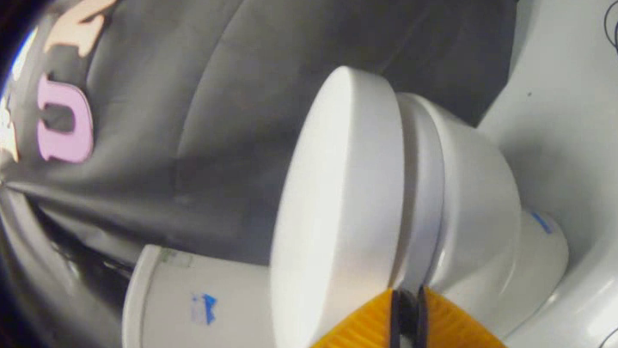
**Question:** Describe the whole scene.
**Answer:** A white object that looks like a model toilet, with a rounded bowl and a boxy tank, appears tilted on its side in the view. Behind it is a wrinkled black sheet with pastel letters on it, and a pale surface is on the right. Orange gripper fingers reach in from the bottom edge.

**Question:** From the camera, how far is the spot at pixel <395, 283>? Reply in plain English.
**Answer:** Looks like 13 centimetres.

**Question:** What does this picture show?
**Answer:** It shows a close view of a white, toilet-shaped object in front of a black sheet, with orange gripper fingers at the bottom.

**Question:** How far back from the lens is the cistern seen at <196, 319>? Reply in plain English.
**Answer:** Maybe 39 centimetres.

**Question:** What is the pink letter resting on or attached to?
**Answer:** The black sheet.

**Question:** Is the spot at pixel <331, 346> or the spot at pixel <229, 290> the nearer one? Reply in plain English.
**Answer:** Looks like the spot at pixel <331, 346>.

